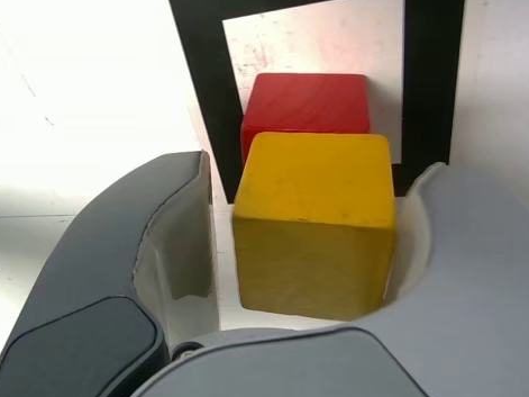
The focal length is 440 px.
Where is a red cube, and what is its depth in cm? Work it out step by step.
Location: (289, 102)
Edges: (243, 118), (368, 108)
Size in pixels = √((368 − 243)² + (118 − 108)²) = 125 px
True size ≈ 4.1 cm
Distance from the camera = focal length × true size ÷ size in pixels = 440 × 4.1 ÷ 125 = 14.4 cm
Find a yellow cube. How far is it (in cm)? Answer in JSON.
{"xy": [313, 213], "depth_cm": 10.6}
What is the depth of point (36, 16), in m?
0.177
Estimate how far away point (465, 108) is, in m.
0.161
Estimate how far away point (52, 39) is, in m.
0.182
